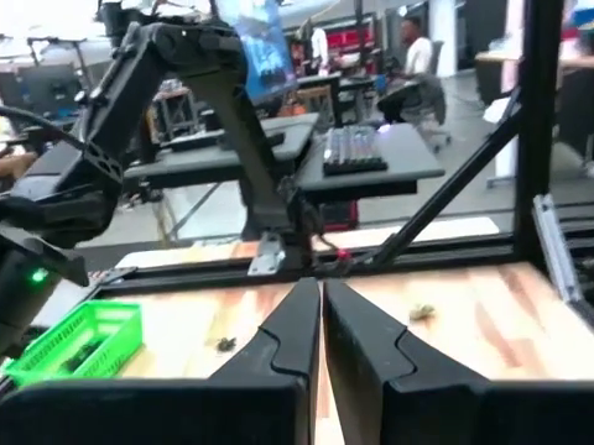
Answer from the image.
The range from the camera to pixel 561,152 is 3.391 meters.
The distance separating pixel 104,207 and pixel 38,266 is roughly 0.065 meters.
The camera sees pixel 4,204 at a depth of 0.271 meters.
The camera depth at pixel 104,207 is 0.319 meters.
In the depth comparison of pixel 347,92 and pixel 386,278, the closer one is pixel 386,278.
